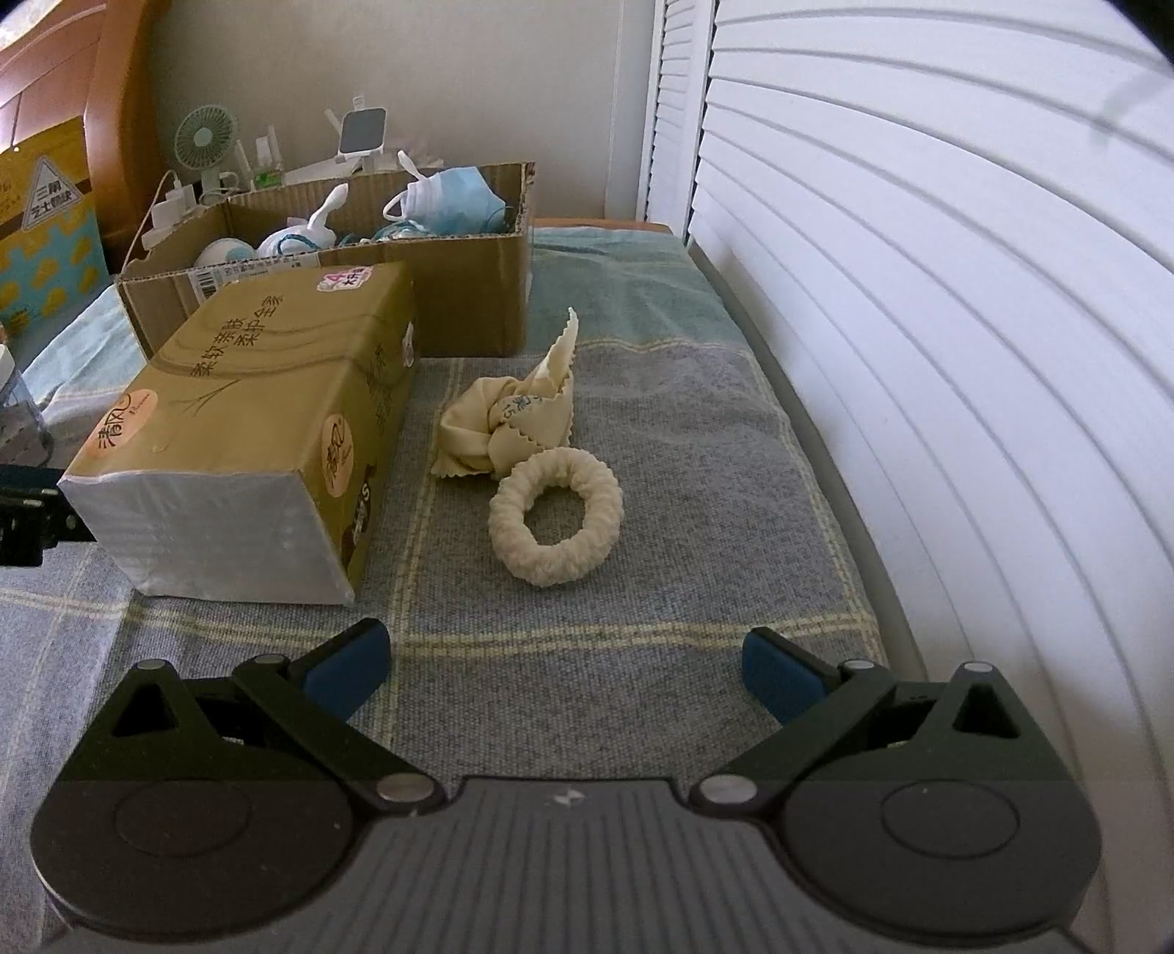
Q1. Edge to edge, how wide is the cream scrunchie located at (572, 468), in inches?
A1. Around 1.7 inches

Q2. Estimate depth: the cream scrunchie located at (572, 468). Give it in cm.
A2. Around 17.5 centimeters

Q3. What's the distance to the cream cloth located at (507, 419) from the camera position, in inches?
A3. Around 7.1 inches

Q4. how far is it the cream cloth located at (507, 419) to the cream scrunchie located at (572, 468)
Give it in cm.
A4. Around 2.8 centimeters

